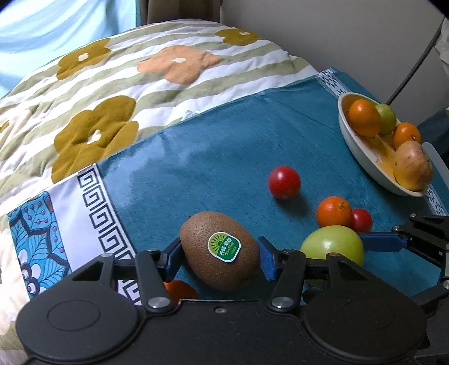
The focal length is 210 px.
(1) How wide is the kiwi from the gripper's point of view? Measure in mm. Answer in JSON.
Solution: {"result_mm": 60}
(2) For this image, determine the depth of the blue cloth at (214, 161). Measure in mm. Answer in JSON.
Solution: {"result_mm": 211}
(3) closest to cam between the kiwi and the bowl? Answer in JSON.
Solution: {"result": "kiwi"}
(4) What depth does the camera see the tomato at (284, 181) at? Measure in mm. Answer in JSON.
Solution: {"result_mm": 182}
